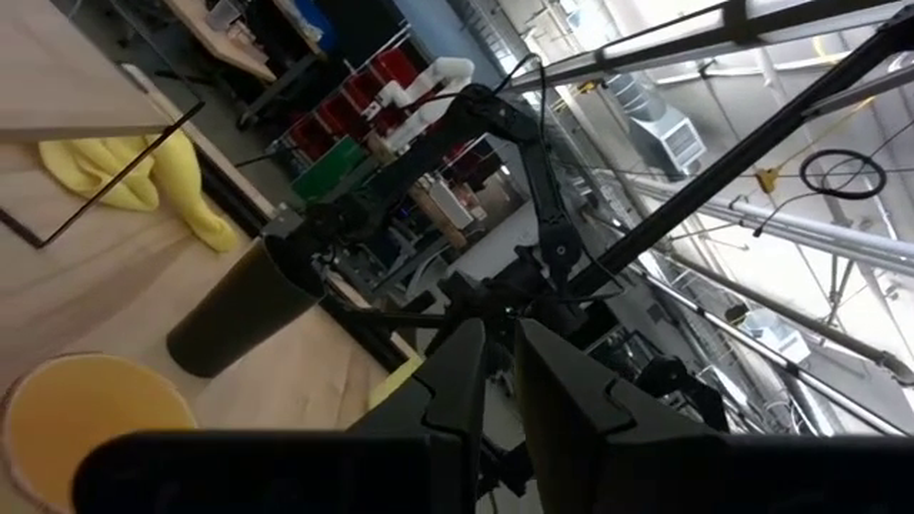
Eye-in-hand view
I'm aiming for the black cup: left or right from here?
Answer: left
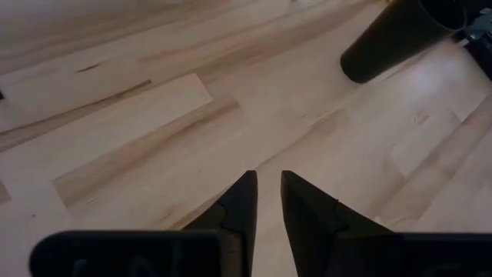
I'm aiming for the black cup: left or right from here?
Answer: right
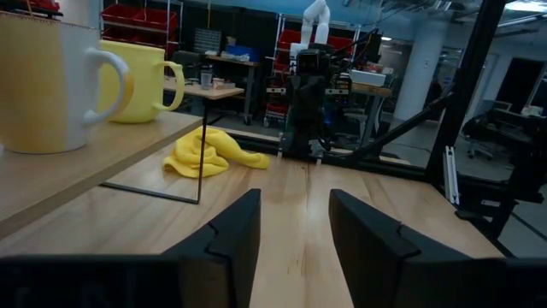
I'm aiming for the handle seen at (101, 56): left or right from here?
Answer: left
